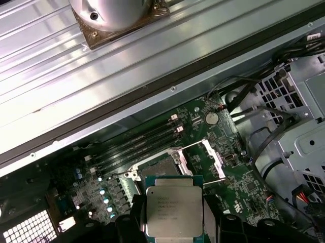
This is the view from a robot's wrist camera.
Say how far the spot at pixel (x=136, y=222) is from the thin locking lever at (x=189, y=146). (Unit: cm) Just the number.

19.9

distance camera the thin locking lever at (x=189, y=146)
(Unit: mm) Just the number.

293

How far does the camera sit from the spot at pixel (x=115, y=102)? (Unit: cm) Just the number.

18.0

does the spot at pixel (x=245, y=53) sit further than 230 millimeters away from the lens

no

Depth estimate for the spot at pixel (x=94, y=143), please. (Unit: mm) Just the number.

318

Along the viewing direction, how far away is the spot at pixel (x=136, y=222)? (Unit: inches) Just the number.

4.0

